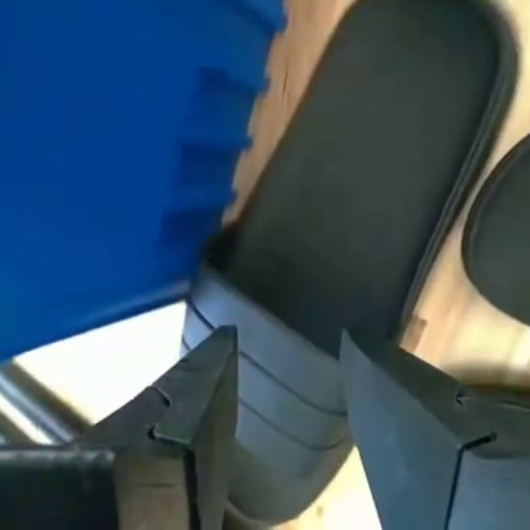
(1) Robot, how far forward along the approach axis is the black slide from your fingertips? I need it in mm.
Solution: 74
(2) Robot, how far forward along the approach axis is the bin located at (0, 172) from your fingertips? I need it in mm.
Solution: 40
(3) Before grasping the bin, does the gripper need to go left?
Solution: yes
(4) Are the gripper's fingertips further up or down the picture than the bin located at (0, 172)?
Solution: down
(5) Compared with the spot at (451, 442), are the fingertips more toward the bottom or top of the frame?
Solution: top
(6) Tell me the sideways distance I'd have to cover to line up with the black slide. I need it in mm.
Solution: left 2
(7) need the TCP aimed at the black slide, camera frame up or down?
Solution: down
